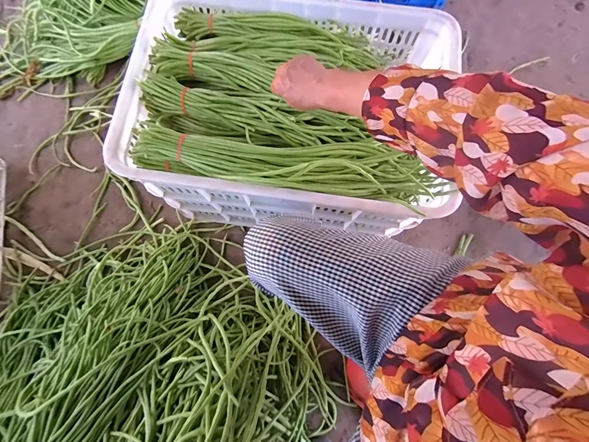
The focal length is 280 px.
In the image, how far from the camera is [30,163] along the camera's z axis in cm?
79.9

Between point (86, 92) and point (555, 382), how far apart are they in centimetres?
113.0

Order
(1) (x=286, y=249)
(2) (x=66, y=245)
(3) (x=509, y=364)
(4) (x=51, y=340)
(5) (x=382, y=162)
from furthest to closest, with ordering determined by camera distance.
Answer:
1. (2) (x=66, y=245)
2. (4) (x=51, y=340)
3. (5) (x=382, y=162)
4. (1) (x=286, y=249)
5. (3) (x=509, y=364)

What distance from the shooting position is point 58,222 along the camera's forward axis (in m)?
0.768

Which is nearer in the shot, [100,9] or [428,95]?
[428,95]

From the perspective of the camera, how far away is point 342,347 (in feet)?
1.256

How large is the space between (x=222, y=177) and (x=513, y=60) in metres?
1.131

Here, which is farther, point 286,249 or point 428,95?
point 286,249

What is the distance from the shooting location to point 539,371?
17.9 centimetres

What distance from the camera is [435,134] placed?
0.292 m

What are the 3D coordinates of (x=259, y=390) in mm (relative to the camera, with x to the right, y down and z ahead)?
(-72, 345, 578)

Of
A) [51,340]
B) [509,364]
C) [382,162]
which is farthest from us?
[51,340]

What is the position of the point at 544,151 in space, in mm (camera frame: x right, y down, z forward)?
(168, -47, 191)

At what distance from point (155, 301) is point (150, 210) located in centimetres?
27.6

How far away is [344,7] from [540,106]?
487mm

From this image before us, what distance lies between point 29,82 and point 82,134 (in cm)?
25.7

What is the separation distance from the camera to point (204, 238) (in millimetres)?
774

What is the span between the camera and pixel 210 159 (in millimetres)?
475

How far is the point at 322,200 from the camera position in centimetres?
47.9

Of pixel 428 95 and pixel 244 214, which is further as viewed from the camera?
pixel 244 214

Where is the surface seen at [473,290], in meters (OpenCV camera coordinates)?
(0.195, 0.076, 0.311)

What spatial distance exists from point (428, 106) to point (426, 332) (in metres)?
0.236

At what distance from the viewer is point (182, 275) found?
0.709m
